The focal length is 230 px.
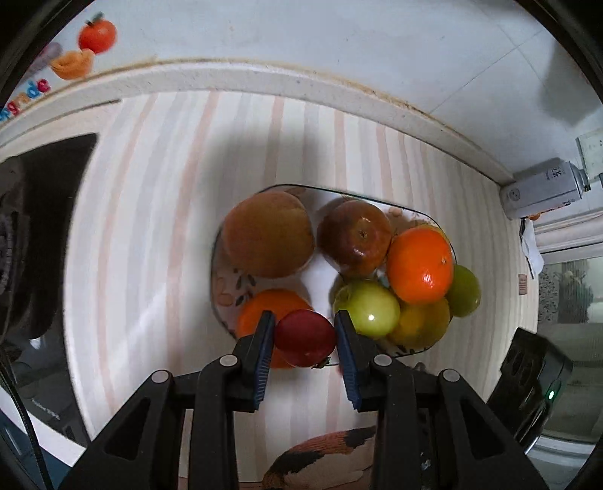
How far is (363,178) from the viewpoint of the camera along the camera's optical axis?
0.26 m

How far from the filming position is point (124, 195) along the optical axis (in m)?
0.18

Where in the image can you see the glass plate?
[216,279]

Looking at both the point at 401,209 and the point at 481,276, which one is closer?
the point at 401,209

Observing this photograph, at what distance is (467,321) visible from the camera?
28.5 cm

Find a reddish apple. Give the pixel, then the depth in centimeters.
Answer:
(354,237), 17.2 centimeters

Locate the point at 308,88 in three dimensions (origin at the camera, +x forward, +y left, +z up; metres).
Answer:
(0.228, -0.007, 0.204)

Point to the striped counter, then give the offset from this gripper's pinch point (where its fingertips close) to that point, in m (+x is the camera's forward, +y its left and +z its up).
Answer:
(150, 225), offset (0.057, 0.147, 0.064)

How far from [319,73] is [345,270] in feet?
0.76

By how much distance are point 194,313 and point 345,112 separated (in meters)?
0.30

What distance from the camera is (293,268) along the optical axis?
0.17m

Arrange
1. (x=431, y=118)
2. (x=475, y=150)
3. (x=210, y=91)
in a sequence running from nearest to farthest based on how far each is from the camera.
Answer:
(x=210, y=91) < (x=431, y=118) < (x=475, y=150)

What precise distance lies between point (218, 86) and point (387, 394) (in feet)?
1.06

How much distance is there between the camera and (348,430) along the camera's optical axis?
213 millimetres

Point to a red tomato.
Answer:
(305, 338)

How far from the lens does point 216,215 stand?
0.679ft

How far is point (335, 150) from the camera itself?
253mm

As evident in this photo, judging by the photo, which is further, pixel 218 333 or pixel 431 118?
pixel 431 118

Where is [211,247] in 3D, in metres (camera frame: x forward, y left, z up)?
(0.202, 0.085, 0.008)

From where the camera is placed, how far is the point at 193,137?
20.8cm

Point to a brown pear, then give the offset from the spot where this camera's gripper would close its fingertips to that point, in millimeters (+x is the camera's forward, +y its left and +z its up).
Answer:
(267, 234), offset (18, 23, 49)

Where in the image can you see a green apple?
(367, 307)

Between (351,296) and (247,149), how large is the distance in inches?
7.18
